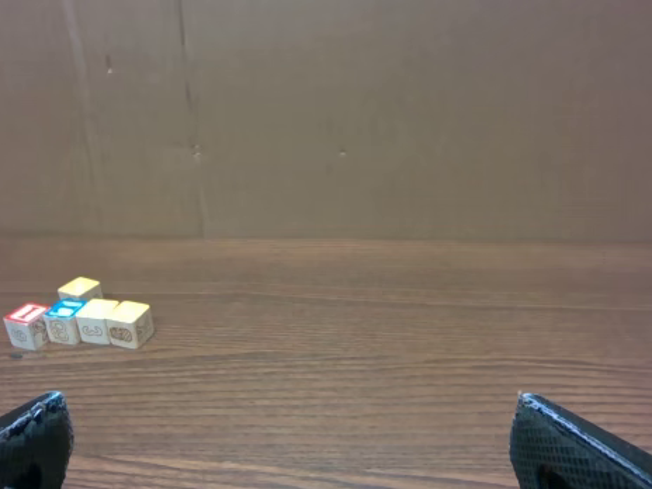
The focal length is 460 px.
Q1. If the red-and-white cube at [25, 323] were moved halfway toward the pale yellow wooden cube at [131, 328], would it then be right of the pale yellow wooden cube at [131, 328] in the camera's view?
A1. no

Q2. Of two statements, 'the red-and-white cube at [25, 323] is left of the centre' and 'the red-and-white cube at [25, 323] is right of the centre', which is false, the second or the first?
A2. the second

